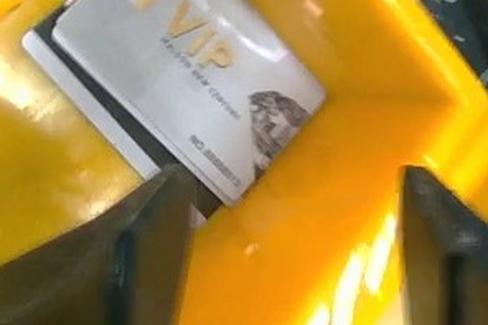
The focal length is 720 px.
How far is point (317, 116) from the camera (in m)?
0.261
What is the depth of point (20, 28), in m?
0.213
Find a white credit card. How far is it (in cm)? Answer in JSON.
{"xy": [201, 88], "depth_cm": 24.1}
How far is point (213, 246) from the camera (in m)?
0.242
